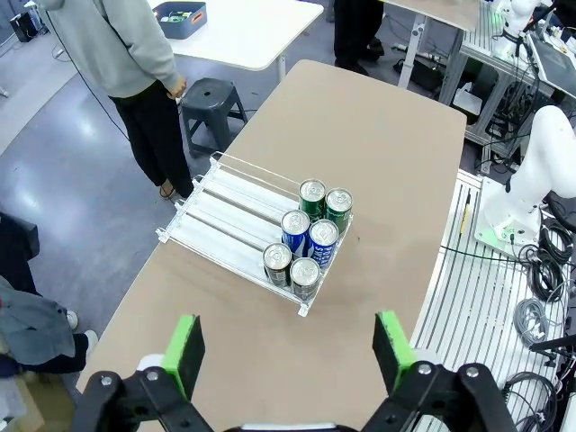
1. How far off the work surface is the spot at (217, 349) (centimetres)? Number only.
0.0
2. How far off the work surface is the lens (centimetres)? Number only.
65.6
